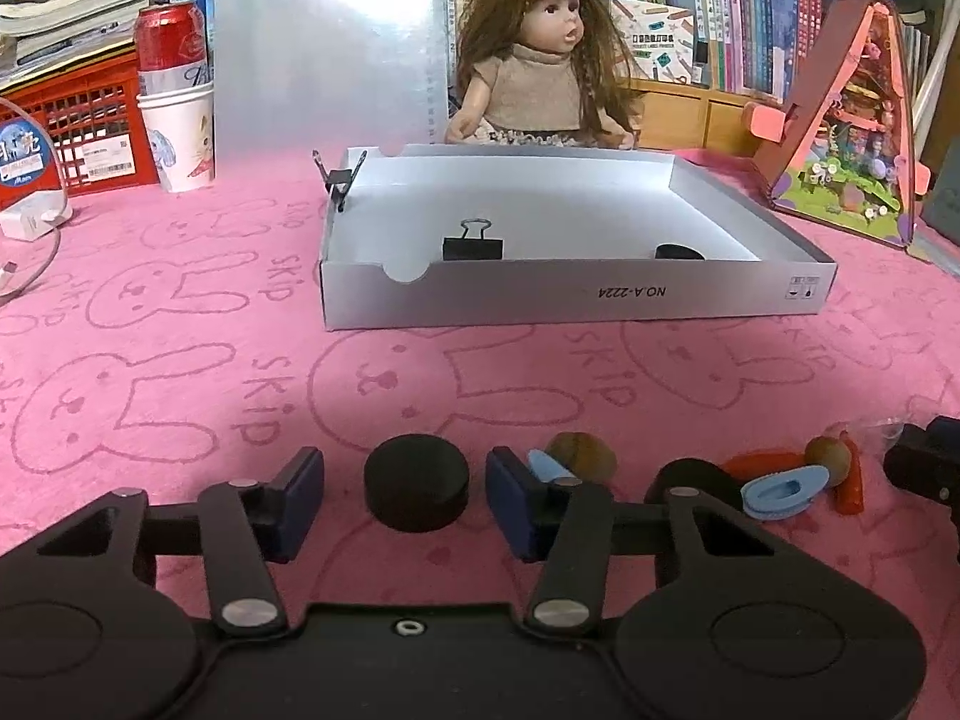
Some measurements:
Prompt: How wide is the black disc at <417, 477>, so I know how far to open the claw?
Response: 3.2 cm.

